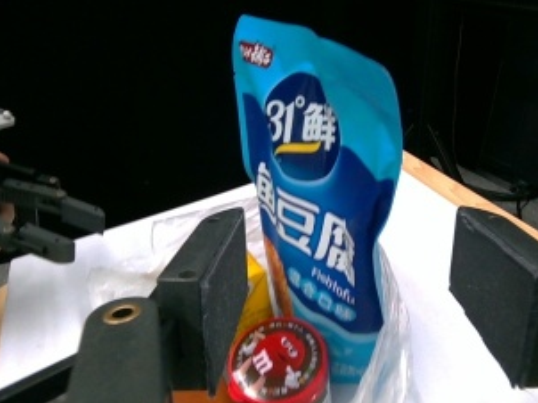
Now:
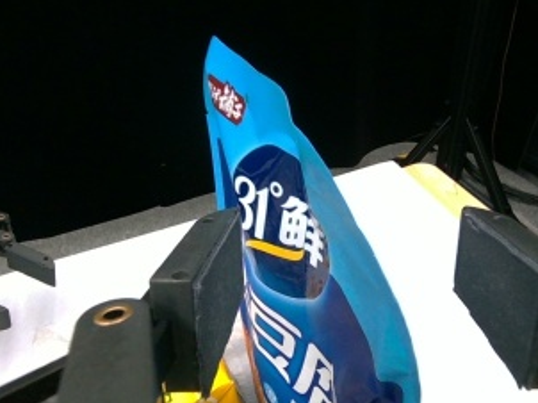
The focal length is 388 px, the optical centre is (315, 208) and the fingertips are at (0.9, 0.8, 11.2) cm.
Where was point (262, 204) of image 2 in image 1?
[289, 115]
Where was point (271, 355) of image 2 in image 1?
[295, 239]
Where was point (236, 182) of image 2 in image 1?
[267, 108]
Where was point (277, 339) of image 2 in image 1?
[300, 222]
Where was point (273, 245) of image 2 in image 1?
[297, 144]
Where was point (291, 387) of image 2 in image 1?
[312, 258]
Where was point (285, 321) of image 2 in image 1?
[307, 203]
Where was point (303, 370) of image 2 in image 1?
[321, 238]
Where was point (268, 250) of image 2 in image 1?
[293, 149]
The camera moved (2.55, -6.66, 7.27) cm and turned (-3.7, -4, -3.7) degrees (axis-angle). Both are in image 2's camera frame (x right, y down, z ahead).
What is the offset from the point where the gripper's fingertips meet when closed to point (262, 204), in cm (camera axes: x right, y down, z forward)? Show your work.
Match in image 1: (289, 115)
Lens distortion: small
With the camera's turn undone = (289, 115) rotated by (3.7, 4, 3.7) degrees = (323, 88)
Shift in y = 88 - 204 = -116 px
Pixels from centre = 88 - 208 = -120 px
Depth = (focal length * move down - pixels from centre * move ahead) / shift = (388 * (-6.66) - (-120) * 7.27) / (-116) = (-2584.08 - (-872.4)) / (-116) = -1711.68 / (-116) = 14.8 cm
Right of the camera = (x - centre x) * depth / focal length = (262 - 315) * 14.8 / 388 = -2.0 cm
Down from the camera = (y - centre y) * depth / focal length = (204 - 208) * 14.8 / 388 = -0.2 cm
Offset = (right, down, depth) - fingertips = (-2.0, -0.2, 14.8) - (0.9, 0.8, 11.2) = (-2.9, -1.0, 3.6) cm
If I closed now, would that point be between the fingertips? no
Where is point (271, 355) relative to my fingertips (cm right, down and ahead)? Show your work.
Match in image 1: (295, 239)
Lens distortion: small
With the camera's turn undone = (295, 239) rotated by (3.7, 4, 3.7) degrees = (321, 213)
Shift in y = 213 - 355 = -142 px
Pixels from centre = 213 - 208 = 5 px
Depth = (focal length * move down - pixels from centre * move ahead) / shift = (388 * (-6.66) - 5 * 7.27) / (-142) = (-2584.08 - 36.35) / (-142) = -2620.43 / (-142) = 18.5 cm
Right of the camera = (x - centre x) * depth / focal length = (271 - 315) * 18.5 / 388 = -2.1 cm
Down from the camera = (y - centre y) * depth / focal length = (355 - 208) * 18.5 / 388 = 7.0 cm
Offset = (right, down, depth) - fingertips = (-2.1, 7.0, 18.5) - (0.9, 0.8, 11.2) = (-3.0, 6.2, 7.3) cm
If I closed now, would that point be between the fingertips? no
